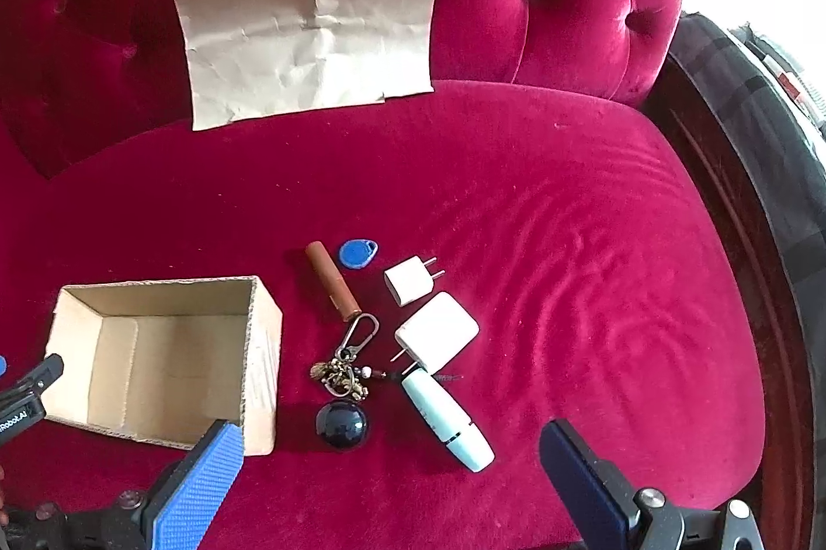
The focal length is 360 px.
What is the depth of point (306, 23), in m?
0.310
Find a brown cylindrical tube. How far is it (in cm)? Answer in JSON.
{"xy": [340, 296], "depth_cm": 28.2}
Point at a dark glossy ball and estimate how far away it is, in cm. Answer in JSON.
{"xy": [340, 423], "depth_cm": 23.2}
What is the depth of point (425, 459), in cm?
25.6
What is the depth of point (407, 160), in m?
0.343
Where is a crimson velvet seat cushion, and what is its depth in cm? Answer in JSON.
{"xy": [568, 227], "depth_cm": 32.6}
